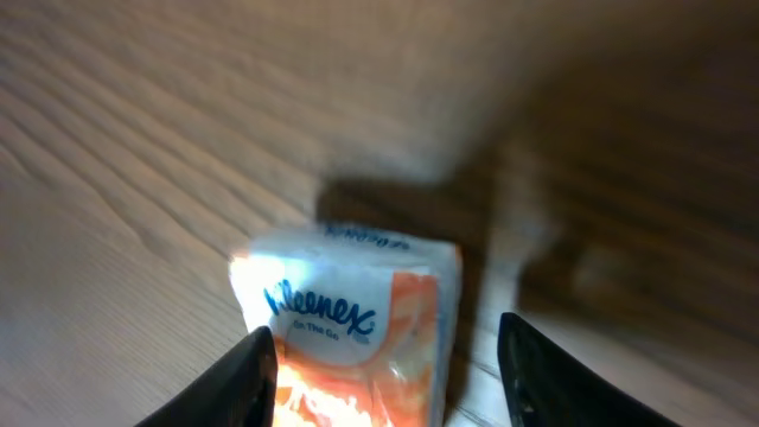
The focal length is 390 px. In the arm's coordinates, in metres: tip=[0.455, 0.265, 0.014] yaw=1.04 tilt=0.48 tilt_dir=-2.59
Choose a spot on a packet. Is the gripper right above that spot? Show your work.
Packet: pixel (349, 286)
Going straight down, the gripper lands at: (374, 353)
Offset right in the image ≈ -0.004 m
Offset up in the image ≈ 0.019 m
Image right, in the arm's axes = (cos(yaw), sin(yaw)) = (cos(1.04), sin(1.04)) = (0.506, 0.862)
Image up, in the arm's axes = (-sin(yaw), cos(yaw)) = (-0.862, 0.506)
Move = offset right × image right + offset up × image up = -0.004 × (0.506, 0.862) + 0.019 × (-0.862, 0.506) = (-0.018, 0.006) m
Target = tip + move = (0.455, 0.265) + (-0.018, 0.006) = (0.437, 0.271) m
Distance to move = √((-0.018)² + 0.006²) = 0.019 m
Lined up (within 0.02 m)? 0.019 < 0.02, so yes
